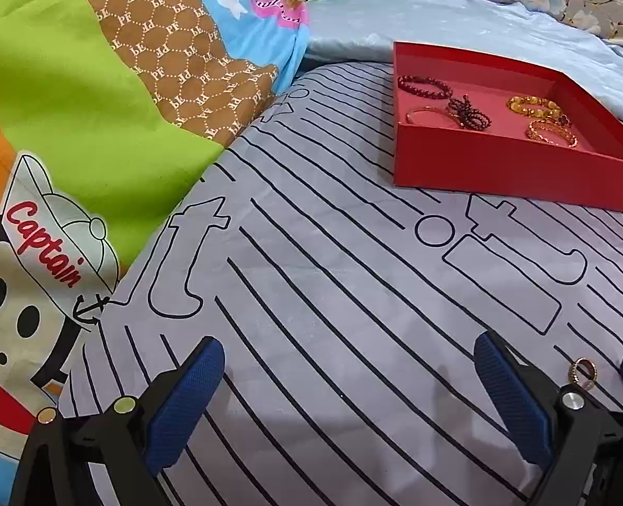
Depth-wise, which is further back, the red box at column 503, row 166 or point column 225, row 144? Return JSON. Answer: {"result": "point column 225, row 144"}
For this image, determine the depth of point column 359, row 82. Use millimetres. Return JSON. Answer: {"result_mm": 346}
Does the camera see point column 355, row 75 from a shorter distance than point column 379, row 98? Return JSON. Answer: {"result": false}
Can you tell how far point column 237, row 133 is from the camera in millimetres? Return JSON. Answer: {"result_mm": 305}
